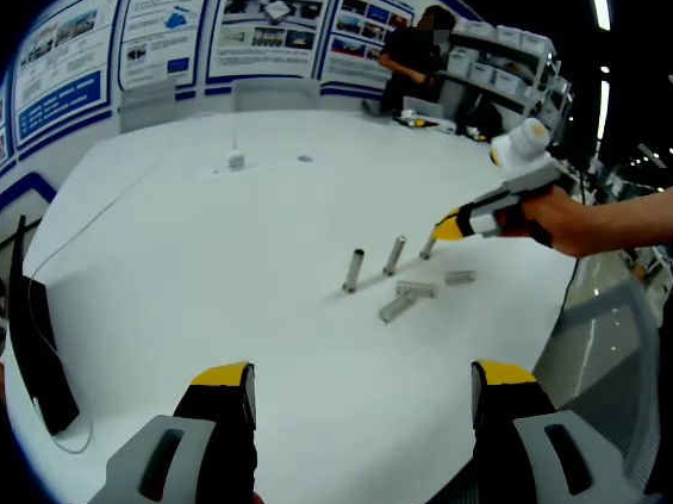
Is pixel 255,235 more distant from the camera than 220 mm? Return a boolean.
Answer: true
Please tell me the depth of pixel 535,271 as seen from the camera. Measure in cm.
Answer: 38.2 cm
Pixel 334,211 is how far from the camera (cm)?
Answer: 40.9 cm
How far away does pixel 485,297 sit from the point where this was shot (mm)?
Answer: 312 mm
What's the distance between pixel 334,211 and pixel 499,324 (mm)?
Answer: 306 mm
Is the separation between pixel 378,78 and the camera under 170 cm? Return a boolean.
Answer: false
